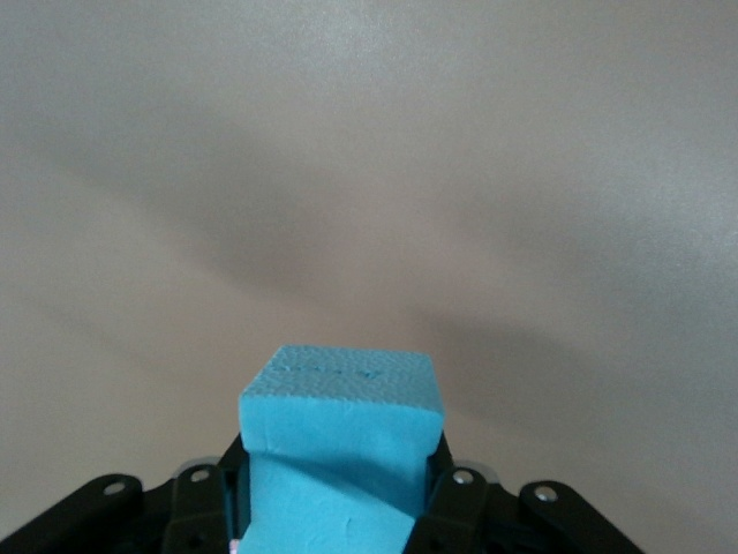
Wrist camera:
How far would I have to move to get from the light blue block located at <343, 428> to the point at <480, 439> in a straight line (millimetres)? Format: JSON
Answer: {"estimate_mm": 246}
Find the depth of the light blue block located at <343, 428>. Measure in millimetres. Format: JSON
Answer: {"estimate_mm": 122}
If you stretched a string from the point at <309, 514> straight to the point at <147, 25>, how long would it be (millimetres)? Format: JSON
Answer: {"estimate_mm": 297}
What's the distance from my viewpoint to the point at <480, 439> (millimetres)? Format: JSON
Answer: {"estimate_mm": 338}
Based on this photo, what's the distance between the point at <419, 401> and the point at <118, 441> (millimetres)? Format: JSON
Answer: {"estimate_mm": 390}
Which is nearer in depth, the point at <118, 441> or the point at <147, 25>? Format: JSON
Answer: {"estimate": "point at <147, 25>"}
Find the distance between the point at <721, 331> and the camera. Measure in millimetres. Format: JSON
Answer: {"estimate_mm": 279}
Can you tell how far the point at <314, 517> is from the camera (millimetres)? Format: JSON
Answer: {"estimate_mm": 125}
